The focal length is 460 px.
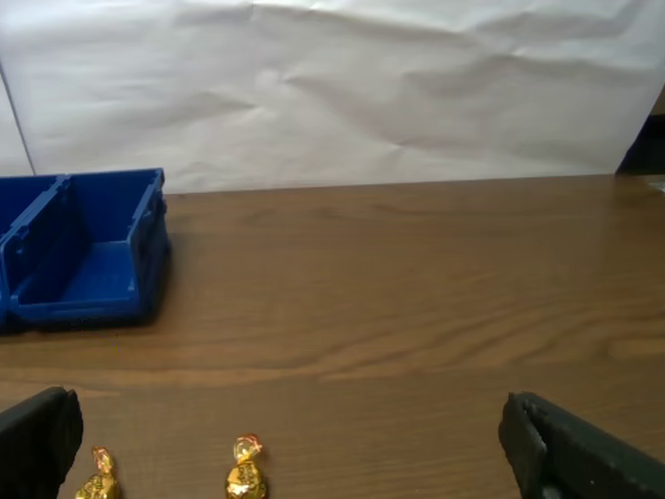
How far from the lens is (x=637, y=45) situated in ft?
1.950

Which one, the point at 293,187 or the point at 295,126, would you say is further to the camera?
the point at 293,187

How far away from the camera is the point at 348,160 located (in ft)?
1.992

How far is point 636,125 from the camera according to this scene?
65.0cm

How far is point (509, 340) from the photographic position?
368 mm

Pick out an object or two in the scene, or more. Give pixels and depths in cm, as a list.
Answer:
- tray (20, 257): 33.6 cm

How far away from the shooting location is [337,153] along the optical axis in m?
0.600

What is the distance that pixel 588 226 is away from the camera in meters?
0.543

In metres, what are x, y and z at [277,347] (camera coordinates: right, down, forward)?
(-0.043, 0.076, 0.350)

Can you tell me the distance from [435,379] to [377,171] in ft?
1.162

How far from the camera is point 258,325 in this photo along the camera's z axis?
0.372 meters

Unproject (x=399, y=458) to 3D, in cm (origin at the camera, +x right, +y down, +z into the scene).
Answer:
(3.9, 12.4, 27.3)

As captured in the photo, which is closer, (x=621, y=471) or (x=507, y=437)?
(x=621, y=471)

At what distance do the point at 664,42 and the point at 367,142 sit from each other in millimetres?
383

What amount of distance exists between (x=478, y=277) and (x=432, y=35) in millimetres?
299

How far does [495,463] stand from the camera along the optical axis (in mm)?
273

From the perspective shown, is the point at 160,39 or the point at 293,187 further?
the point at 293,187

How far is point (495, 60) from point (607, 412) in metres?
0.430
